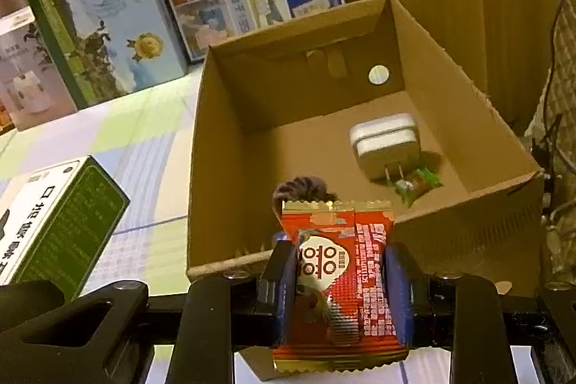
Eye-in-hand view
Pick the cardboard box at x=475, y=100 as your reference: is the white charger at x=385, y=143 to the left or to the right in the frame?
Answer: left
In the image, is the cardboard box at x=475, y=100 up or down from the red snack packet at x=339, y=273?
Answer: up
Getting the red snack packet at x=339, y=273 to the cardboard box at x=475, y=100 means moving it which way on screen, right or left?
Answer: right
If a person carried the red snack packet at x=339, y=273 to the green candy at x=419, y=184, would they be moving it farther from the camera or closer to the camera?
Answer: farther
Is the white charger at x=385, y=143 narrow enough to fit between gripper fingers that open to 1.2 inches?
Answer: No
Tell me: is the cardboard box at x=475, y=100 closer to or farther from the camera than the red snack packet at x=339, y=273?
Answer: farther
